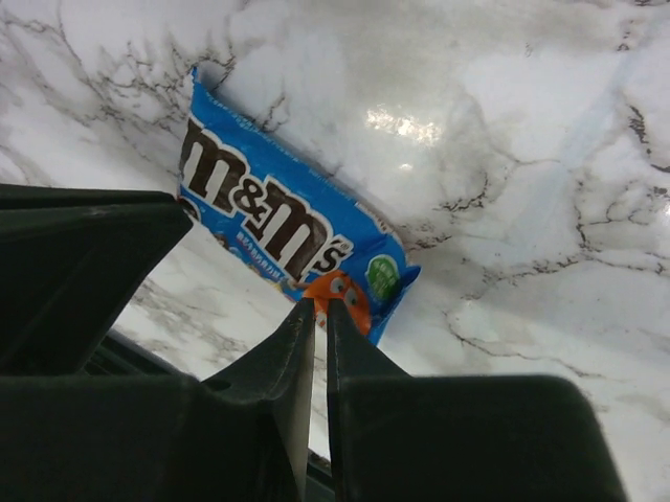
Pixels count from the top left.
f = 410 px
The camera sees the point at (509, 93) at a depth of 0.117 m.
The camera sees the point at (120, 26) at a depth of 0.166 m.
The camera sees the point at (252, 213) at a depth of 0.156 m.
